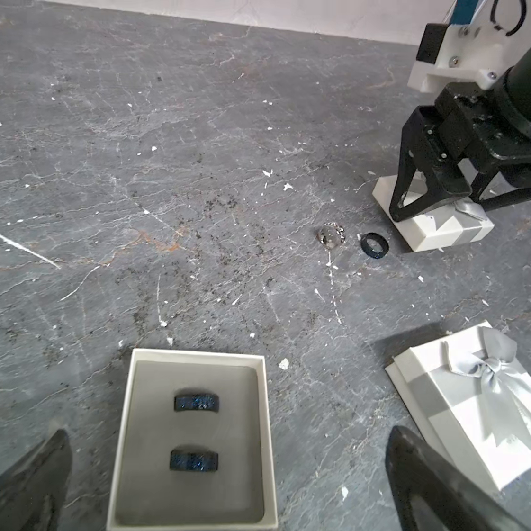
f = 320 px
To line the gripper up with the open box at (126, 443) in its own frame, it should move 5.5 cm to the left and 6.5 cm down.
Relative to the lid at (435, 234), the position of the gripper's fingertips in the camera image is lower.
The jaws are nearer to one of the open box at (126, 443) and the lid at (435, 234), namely the open box.
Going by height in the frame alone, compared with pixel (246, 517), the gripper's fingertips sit higher.
